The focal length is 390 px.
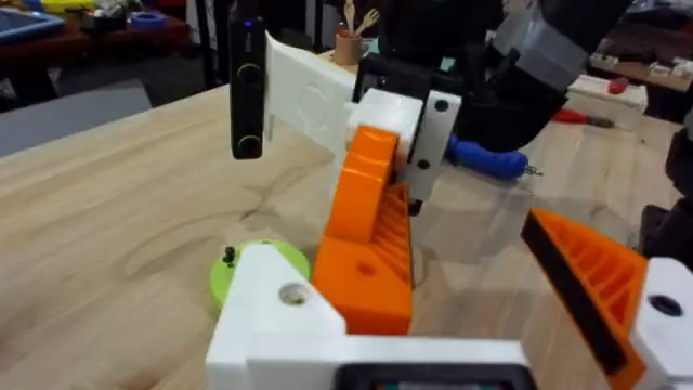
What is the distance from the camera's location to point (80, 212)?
42.0 centimetres

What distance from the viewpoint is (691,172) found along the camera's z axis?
1.117 feet

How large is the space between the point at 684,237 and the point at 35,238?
0.626m

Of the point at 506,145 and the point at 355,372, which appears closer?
the point at 355,372

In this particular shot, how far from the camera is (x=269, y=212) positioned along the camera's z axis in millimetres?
445

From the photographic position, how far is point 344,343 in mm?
68

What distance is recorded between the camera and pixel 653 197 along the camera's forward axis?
54.5 cm

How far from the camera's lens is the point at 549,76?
294 mm

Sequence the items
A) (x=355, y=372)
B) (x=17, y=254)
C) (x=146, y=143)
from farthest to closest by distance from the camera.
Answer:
(x=146, y=143), (x=17, y=254), (x=355, y=372)

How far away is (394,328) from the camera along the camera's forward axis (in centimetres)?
9.0

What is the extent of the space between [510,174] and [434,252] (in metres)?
0.200

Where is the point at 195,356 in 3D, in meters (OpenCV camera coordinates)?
(-0.113, 0.120, 0.301)

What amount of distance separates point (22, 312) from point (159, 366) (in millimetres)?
130

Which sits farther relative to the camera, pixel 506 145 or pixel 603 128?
pixel 603 128

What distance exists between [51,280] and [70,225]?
75 mm

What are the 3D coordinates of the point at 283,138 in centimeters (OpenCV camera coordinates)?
(-9.0, -9.1, 59.2)

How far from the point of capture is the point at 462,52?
0.295 m
